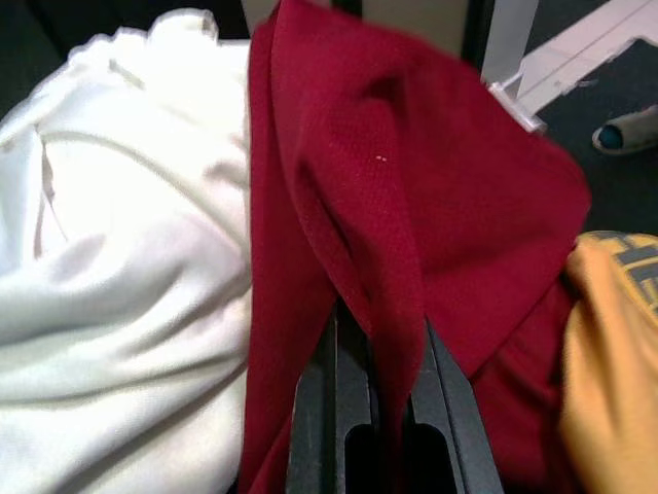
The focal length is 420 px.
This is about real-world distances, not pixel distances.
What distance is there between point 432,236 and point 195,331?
6.7 centimetres

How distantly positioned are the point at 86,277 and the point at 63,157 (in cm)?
4.6

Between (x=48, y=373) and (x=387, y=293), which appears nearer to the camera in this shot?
(x=387, y=293)

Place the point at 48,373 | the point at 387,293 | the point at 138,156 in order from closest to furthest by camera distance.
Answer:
the point at 387,293
the point at 48,373
the point at 138,156

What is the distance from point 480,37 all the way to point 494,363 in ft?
3.038

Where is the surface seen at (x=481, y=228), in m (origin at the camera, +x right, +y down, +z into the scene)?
(0.044, -0.004, 0.120)

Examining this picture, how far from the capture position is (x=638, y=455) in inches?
3.88

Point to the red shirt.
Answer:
(411,196)

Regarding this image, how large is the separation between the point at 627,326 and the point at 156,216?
0.134 metres

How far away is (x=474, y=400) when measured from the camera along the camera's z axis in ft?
0.230

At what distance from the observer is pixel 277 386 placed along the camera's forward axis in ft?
0.334

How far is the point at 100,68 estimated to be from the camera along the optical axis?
6.32 inches

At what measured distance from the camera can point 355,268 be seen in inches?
3.16

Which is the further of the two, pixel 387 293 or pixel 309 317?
pixel 309 317

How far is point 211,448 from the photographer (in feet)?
0.333

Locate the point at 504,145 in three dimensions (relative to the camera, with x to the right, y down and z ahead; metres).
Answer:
(0.056, -0.031, 0.133)

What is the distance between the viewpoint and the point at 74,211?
107 millimetres

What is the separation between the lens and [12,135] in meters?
0.132
